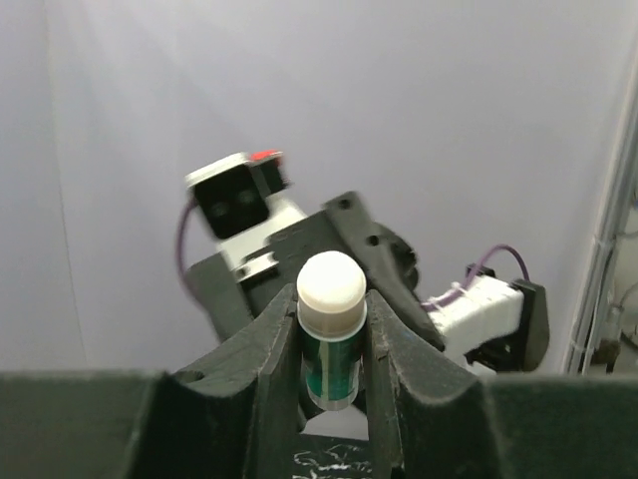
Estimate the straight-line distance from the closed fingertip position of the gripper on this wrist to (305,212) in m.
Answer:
0.642

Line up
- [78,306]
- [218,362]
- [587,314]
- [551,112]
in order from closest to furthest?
[218,362], [551,112], [587,314], [78,306]

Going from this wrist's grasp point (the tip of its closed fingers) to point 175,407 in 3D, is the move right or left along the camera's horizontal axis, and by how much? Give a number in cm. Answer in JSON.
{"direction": "left", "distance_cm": 1.9}

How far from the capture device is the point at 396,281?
0.196m

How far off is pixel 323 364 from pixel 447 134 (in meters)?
0.684

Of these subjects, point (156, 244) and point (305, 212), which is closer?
point (305, 212)

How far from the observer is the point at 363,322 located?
0.385 feet

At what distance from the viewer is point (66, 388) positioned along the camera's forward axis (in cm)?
3.4

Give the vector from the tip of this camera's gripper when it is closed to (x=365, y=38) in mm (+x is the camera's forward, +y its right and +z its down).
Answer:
(540, 71, -341)

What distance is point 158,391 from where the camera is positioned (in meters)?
0.039

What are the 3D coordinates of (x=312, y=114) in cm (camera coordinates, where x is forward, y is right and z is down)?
(73.3, -1.0, -21.2)

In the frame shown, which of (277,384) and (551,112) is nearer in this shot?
(277,384)

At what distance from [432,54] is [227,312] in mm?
629

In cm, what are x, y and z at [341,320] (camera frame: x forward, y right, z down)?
(11.0, 0.6, 2.1)

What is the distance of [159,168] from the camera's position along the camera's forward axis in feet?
2.640

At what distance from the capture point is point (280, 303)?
0.407 feet

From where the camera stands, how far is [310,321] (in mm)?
112

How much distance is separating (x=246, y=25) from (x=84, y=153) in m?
0.392

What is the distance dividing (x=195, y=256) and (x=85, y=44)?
0.421 meters

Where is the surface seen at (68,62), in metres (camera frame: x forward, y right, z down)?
(0.788, -0.448, -0.317)

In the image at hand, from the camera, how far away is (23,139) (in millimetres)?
757

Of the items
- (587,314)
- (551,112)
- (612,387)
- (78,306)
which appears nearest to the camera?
(612,387)

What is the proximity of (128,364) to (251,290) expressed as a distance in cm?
83.5

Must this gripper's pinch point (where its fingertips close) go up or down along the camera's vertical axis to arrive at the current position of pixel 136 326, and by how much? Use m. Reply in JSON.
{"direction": "down", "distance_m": 0.164}

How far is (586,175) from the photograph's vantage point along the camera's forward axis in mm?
740

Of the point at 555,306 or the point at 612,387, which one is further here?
the point at 555,306

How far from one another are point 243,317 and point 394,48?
0.614 metres
